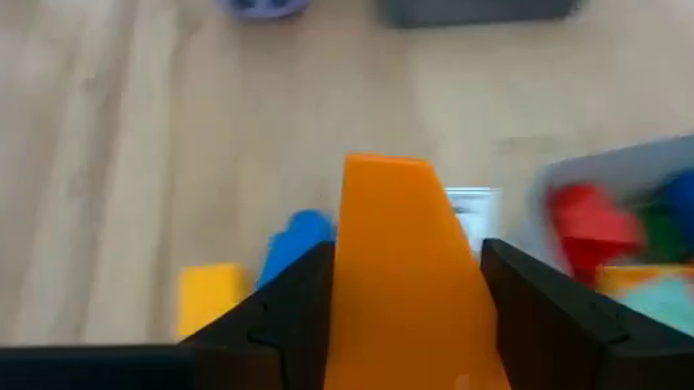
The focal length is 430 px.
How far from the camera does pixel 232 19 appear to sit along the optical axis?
0.38 meters

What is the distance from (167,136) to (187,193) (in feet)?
0.18

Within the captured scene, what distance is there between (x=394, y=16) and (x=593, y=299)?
32.3 cm

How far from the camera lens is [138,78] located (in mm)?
355

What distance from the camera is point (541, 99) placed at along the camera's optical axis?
1.030ft

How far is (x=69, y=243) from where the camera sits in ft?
0.97

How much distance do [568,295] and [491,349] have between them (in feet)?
0.08

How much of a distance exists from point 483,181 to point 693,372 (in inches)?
10.00

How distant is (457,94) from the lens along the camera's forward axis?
32.2cm

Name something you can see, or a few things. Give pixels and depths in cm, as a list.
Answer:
- orange brick (395,273): 9.2 cm

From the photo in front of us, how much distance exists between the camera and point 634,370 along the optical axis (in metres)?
0.05

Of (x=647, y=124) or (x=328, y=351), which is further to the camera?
(x=647, y=124)

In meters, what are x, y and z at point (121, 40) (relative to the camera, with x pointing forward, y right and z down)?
(0.376, -0.197, -0.136)

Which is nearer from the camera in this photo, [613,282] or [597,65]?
[613,282]

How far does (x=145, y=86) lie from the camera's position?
0.35m

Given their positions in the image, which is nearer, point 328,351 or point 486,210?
point 328,351

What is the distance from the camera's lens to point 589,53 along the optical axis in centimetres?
33.0

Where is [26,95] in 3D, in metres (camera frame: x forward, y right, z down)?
(0.357, -0.262, -0.082)
